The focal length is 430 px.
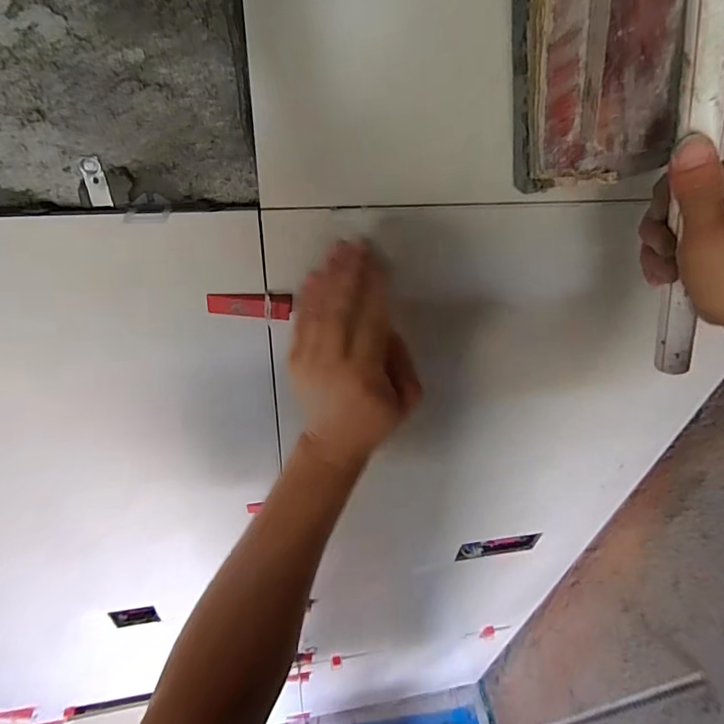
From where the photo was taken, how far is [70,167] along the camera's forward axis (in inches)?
11.71

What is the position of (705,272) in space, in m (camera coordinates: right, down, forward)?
(0.224, -0.062, 0.284)

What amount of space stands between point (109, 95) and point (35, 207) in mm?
112

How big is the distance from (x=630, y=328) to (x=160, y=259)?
3.418ft

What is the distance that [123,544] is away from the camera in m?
1.208

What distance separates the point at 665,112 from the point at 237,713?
487mm

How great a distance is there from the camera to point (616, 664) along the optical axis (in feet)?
3.168

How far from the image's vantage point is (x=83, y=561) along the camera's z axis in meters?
1.152

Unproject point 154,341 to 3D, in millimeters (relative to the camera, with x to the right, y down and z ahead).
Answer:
(-576, -68, 1183)

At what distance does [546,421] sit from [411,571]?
1.930 feet

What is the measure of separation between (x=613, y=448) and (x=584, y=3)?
2.141ft

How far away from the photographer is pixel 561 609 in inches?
44.69

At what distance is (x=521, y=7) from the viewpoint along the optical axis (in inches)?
9.75

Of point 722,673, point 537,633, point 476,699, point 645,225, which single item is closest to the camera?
point 645,225

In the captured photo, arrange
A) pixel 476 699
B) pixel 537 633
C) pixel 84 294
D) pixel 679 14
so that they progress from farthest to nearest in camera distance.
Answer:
pixel 476 699
pixel 537 633
pixel 84 294
pixel 679 14

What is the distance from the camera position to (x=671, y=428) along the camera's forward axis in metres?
0.686

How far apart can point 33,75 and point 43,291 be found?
80.9 cm

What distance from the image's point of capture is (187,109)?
0.281m

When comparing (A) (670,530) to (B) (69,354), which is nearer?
(A) (670,530)

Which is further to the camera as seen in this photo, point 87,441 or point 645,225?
point 87,441

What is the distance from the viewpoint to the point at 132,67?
25.9 cm

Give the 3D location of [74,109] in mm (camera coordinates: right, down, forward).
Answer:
(-199, -176, 272)

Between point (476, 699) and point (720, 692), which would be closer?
point (720, 692)
